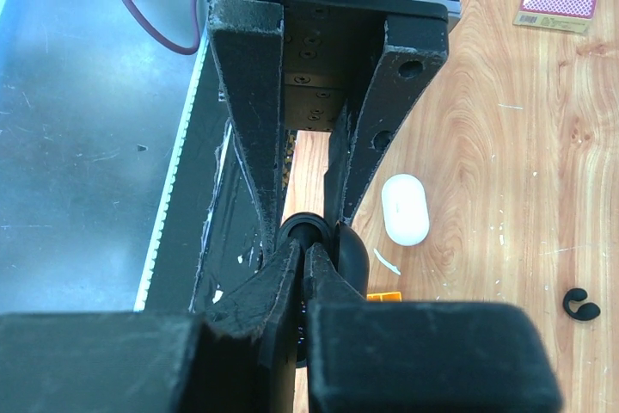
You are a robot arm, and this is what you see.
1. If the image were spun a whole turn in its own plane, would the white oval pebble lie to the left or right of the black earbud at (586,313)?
left
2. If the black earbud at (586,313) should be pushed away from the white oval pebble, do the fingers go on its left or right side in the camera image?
left
